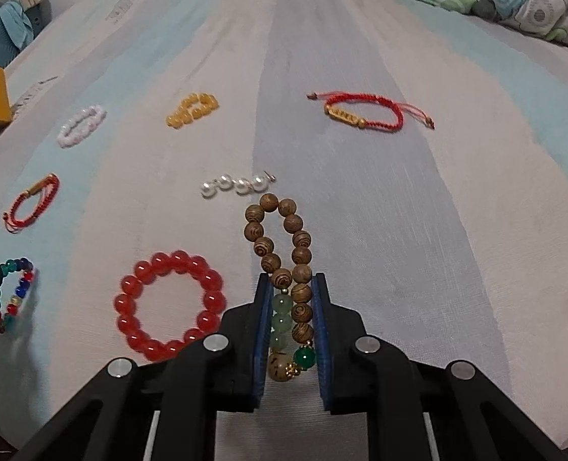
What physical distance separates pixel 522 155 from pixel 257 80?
287mm

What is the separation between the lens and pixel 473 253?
17.8cm

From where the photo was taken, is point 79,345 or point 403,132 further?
point 403,132

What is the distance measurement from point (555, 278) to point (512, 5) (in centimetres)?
64.5

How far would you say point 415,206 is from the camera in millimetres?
204

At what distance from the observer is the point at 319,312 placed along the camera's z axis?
0.094 m

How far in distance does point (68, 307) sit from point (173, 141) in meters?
0.172

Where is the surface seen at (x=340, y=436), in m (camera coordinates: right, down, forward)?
(0.028, 0.107, 0.133)

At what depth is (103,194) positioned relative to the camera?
0.238 metres

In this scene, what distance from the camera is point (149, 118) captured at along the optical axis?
0.969ft

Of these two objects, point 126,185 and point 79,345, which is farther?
point 126,185

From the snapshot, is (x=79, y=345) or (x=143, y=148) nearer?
(x=79, y=345)

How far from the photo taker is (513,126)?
244mm

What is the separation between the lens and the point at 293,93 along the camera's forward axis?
29.4cm

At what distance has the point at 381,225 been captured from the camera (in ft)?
0.650

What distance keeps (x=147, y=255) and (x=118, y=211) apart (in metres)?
0.055

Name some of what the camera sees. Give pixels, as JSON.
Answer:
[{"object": "brown wooden-bead bracelet", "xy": [282, 243]}]

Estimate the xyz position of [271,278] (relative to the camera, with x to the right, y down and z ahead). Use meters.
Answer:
(-0.005, 0.018, 0.115)
